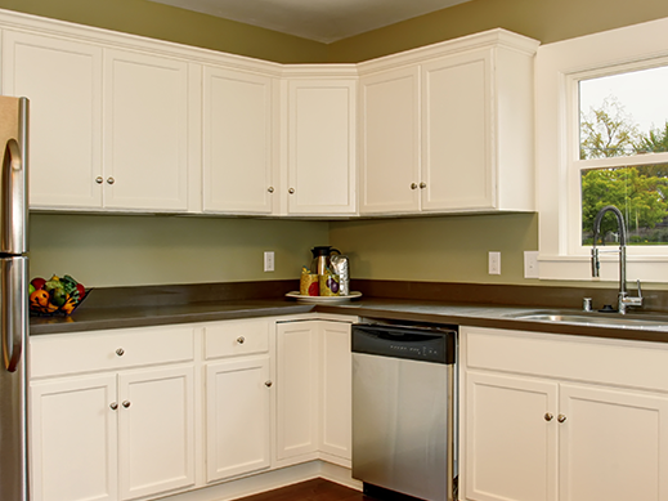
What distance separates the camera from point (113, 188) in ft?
11.4

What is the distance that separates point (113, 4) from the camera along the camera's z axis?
12.5ft

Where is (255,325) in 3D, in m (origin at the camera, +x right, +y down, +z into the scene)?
(-0.35, 0.33, 3.60)

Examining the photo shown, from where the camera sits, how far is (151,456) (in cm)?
329

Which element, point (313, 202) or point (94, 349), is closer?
point (94, 349)

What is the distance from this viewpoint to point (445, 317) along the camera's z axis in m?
3.20

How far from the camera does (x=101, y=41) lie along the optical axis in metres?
3.42

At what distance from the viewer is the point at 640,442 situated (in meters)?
2.61

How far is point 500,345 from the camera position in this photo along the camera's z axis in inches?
119

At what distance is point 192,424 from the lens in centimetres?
340

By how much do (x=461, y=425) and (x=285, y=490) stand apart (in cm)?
101

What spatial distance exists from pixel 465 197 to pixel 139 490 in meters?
1.84

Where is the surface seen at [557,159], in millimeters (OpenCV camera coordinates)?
(1013, -415, 3536)

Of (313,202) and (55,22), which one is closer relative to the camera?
(55,22)

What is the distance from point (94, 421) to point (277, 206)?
143cm

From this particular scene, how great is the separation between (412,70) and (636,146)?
110 cm

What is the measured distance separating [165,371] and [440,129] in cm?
163

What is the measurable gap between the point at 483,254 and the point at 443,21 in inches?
48.5

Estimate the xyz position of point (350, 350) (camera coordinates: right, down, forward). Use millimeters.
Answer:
(79, 449, 3623)

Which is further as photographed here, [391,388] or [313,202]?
[313,202]

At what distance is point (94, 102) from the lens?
11.2 ft
